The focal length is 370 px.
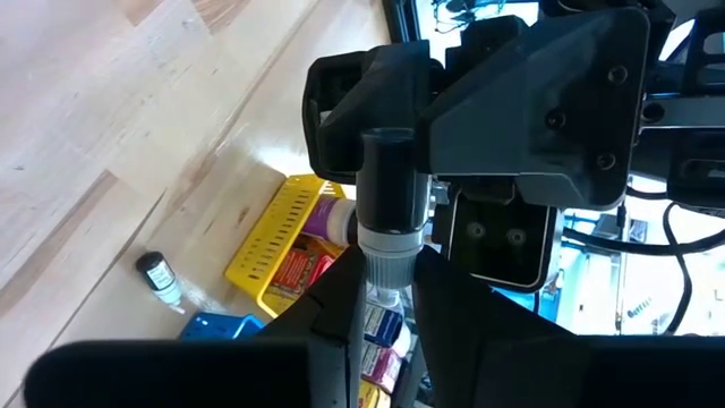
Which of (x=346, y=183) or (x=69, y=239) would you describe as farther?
(x=69, y=239)

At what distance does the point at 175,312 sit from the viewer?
11.83 inches

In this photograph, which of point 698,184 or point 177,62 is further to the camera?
point 177,62

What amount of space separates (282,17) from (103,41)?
17.3 centimetres

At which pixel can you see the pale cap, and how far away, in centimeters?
(386, 263), 9.1 centimeters

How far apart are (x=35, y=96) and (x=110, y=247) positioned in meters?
0.099

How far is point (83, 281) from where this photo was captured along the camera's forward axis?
0.232 metres

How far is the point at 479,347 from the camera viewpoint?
5.8 cm

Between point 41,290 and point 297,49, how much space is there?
11.45 inches

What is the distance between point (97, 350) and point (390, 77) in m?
0.098

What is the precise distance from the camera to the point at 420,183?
0.085 m

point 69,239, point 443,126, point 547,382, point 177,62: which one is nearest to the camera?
point 547,382

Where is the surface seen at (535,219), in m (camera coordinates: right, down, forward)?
(0.079, 0.007, 0.167)

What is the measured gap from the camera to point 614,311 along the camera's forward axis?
2405 millimetres

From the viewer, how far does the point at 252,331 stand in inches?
12.21

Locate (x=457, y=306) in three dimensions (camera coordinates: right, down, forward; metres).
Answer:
(0.018, 0.019, 0.069)

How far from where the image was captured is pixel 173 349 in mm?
34

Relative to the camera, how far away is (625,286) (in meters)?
2.425
